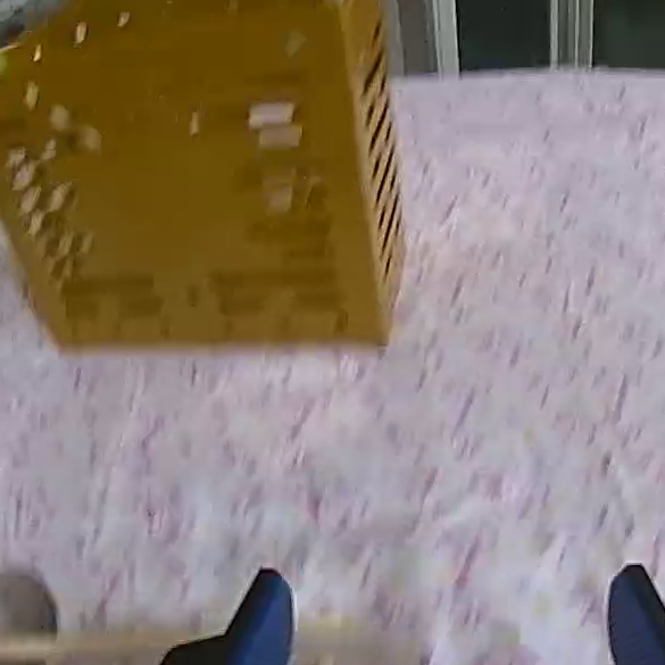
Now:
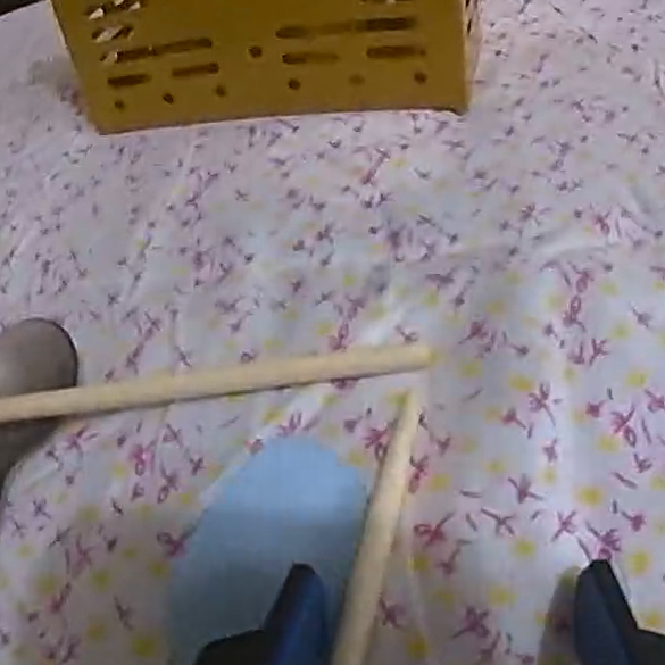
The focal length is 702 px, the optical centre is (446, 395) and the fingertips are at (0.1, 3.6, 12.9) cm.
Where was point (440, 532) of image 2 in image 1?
out of view
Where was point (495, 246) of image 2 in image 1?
[399, 517]
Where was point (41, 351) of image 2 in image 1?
[24, 601]
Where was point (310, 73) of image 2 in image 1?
[242, 318]
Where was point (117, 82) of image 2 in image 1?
[71, 308]
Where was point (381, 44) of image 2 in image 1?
[304, 295]
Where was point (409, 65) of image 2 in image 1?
[330, 315]
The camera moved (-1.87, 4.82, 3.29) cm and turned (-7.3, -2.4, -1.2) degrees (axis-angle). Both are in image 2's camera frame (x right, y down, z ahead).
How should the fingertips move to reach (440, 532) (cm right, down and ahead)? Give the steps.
In image 1: out of view, so can't triangulate
Depth: about 13.6 cm
Right of the camera = (x - centre x) * depth / focal length = (440 - 446) * 13.6 / 702 = -0.1 cm
Down from the camera = (y - centre y) * depth / focal length = (532 - 395) * 13.6 / 702 = 2.7 cm
From the fingertips = (right, down, depth) - fingertips = (-0.1, 2.7, 13.6) - (0.1, 3.6, 12.9) = (-0.2, -0.9, 0.7) cm
Is that point where the fingertips would close? maybe
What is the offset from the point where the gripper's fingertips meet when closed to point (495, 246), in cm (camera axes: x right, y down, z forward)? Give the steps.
In image 1: (399, 517)
Lens distortion: small
Corrected for the turn = (399, 517) rotated by (7.3, 2.4, 1.2) degrees = (427, 426)
Shift in y = 426 - 246 = 180 px
Pixels from centre = 426 - 395 = 31 px
Depth = (focal length * move down - pixels from centre * move ahead) / shift = (702 * 4.82 - 31 * 3.29) / 180 = (3383.64 - 101.99) / 180 = 3281.65 / 180 = 18.2 cm
Right of the camera = (x - centre x) * depth / focal length = (495 - 446) * 18.2 / 702 = 1.3 cm
Down from the camera = (y - centre y) * depth / focal length = (246 - 395) * 18.2 / 702 = -3.9 cm
From the fingertips = (right, down, depth) - fingertips = (1.3, -3.9, 18.2) - (0.1, 3.6, 12.9) = (1.2, -7.5, 5.3) cm
Is that point where the fingertips would close? no
